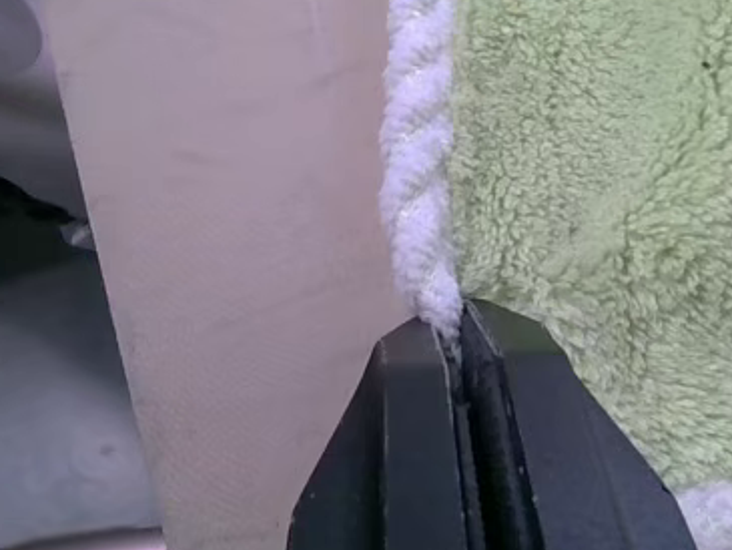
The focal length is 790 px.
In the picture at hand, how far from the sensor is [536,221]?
0.330 feet

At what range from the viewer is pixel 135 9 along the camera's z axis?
12.5 centimetres

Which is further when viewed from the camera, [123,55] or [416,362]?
[123,55]

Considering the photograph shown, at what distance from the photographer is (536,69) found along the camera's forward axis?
10.7 cm

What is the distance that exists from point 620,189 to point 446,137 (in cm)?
2.3

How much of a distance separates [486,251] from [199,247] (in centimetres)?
3.9

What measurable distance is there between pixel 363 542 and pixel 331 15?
83 mm

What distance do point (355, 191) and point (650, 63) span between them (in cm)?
4.3

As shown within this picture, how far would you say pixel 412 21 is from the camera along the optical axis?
0.109m

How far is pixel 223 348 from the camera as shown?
104 mm

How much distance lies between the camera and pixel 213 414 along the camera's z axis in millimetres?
101

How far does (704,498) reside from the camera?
0.089 meters

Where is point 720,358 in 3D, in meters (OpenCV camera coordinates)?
(0.044, 0.010, 0.096)

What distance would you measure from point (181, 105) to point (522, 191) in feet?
0.170

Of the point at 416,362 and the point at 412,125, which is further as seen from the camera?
the point at 412,125

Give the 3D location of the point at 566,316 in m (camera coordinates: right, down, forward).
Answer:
(0.025, 0.005, 0.096)

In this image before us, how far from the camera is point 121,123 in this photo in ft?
0.384

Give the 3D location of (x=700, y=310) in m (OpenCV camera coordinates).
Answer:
(0.042, 0.004, 0.097)

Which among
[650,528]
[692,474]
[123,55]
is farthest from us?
[123,55]

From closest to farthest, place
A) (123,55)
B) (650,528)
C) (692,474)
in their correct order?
1. (650,528)
2. (692,474)
3. (123,55)

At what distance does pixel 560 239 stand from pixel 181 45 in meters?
0.064

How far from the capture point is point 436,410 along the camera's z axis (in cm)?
7.0

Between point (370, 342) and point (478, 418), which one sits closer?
point (478, 418)
